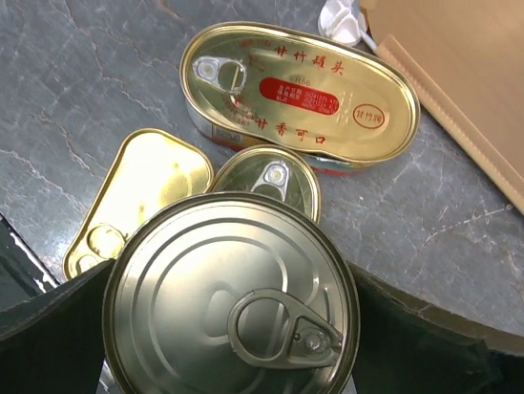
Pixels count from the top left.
Tell me whether the round tin at [230, 320] has to head closer to the camera or farther from the camera to reach the oval tin at [262, 83].
farther
Right or left — which way should the gripper go to back away from the oval tin at [262, 83]?
left
In the image, is the round tin at [230, 320] up or down from the oval tin at [262, 83]?
down
